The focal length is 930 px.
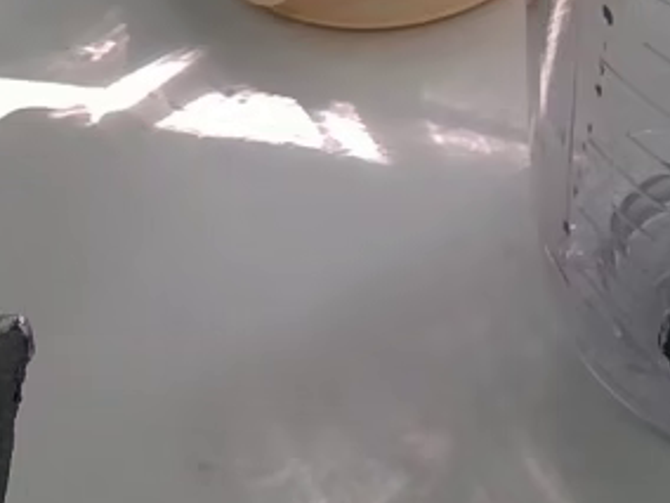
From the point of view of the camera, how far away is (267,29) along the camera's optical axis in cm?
31.9

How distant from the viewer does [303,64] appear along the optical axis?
308 millimetres

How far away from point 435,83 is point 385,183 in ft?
0.135

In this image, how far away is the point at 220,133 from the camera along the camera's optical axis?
0.968 feet

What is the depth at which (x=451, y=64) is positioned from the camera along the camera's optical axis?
301mm

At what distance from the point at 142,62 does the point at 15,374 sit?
0.774 ft

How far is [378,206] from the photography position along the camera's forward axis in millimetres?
273

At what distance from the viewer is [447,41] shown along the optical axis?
307mm

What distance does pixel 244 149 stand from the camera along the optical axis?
290 millimetres

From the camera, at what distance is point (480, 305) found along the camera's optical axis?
0.252 m

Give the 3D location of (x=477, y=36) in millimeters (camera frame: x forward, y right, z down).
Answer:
(307, 45, -69)

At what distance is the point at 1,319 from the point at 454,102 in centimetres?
21.6

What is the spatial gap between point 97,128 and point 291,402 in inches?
4.70

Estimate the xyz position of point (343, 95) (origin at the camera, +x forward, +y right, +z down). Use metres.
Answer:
(0.299, 0.002, -0.049)

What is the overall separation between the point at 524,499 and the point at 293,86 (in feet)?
0.490

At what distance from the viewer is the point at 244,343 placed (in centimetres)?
25.2

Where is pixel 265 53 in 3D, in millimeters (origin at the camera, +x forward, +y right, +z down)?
(313, -24, -66)

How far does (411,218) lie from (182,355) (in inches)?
2.97
